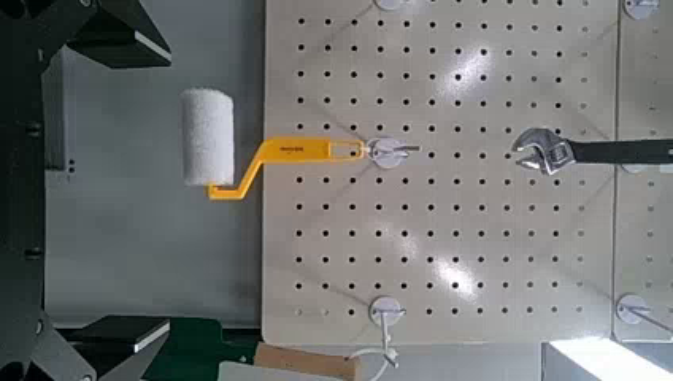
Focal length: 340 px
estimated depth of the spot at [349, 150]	375 mm
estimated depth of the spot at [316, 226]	375 mm
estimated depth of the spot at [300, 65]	373 mm
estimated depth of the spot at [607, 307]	390 mm
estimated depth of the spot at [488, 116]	380 mm
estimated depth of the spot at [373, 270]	377 mm
